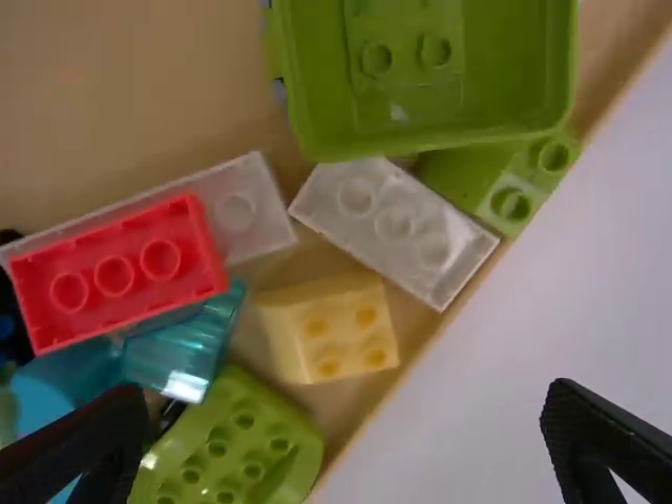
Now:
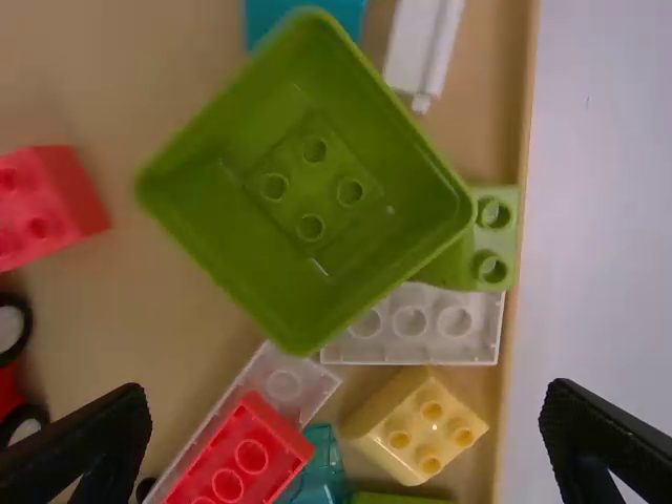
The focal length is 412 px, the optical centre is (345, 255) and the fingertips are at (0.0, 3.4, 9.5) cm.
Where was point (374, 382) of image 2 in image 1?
[318, 270]
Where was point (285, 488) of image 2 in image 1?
[177, 307]
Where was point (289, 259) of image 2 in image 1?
[336, 77]
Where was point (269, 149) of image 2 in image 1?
out of view
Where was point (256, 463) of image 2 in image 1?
[161, 269]
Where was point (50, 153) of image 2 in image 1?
out of view
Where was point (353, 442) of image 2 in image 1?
[263, 310]
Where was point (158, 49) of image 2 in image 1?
out of view
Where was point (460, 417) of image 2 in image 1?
[384, 337]
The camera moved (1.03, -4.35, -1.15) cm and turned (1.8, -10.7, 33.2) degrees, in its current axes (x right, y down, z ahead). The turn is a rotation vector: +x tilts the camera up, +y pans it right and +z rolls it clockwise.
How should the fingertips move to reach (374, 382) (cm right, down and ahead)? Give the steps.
Same point in image 1: (318, 270)
Lens distortion: small
Without the rotation = (318, 270) rotated by (-1.8, 10.7, -33.2) degrees = (407, 273)
Shift in y = 273 - 382 = -109 px
Pixels from centre = 273 - 255 = 18 px
Depth = (focal length * move down - pixels from centre * move ahead) / shift = (412 * (-4.35) - 18 * (-1.15)) / (-109) = (-1792.2 - (-20.7)) / (-109) = -1771.5 / (-109) = 16.3 cm
Right of the camera = (x - centre x) * depth / focal length = (374 - 345) * 16.3 / 412 = 1.1 cm
Down from the camera = (y - centre y) * depth / focal length = (382 - 255) * 16.3 / 412 = 5.0 cm
From the fingertips = (right, down, depth) - fingertips = (1.1, 5.0, 16.3) - (0.0, 3.4, 9.5) = (1.1, 1.6, 6.8) cm
Would the fingertips close on that exact spot? no
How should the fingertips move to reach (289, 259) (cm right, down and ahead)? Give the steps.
Same point in image 1: (336, 77)
Lens distortion: small
Without the rotation = (336, 77) rotated by (-1.8, 10.7, -33.2) degrees = (318, 105)
Shift in y = 105 - 259 = -154 px
Pixels from centre = 105 - 255 = -150 px
Depth = (focal length * move down - pixels from centre * move ahead) / shift = (412 * (-4.35) - (-150) * (-1.15)) / (-154) = (-1792.2 - 172.5) / (-154) = -1964.7 / (-154) = 12.8 cm
Right of the camera = (x - centre x) * depth / focal length = (289 - 345) * 12.8 / 412 = -1.7 cm
Down from the camera = (y - centre y) * depth / focal length = (259 - 255) * 12.8 / 412 = 0.1 cm
From the fingertips = (right, down, depth) - fingertips = (-1.7, 0.1, 12.8) - (0.0, 3.4, 9.5) = (-1.7, -3.3, 3.3) cm
Would the fingertips close on that exact spot? no
